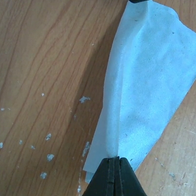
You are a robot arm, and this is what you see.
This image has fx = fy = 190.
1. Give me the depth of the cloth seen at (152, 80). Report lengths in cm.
13.8
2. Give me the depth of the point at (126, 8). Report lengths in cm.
15.0
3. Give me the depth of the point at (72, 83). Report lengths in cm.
14.0
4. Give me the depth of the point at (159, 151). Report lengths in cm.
13.2
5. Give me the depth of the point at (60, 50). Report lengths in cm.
14.4
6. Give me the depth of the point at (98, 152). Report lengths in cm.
12.7
